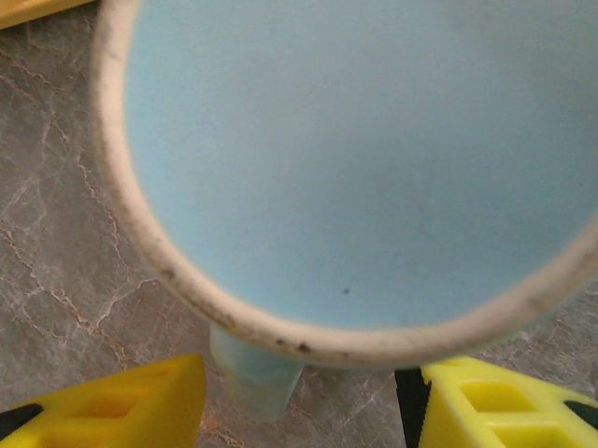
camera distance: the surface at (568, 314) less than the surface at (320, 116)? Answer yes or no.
no
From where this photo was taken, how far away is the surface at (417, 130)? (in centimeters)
3.7 centimeters
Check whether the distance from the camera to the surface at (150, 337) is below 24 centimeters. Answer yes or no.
yes
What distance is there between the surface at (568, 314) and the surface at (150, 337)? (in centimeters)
15.9 centimeters
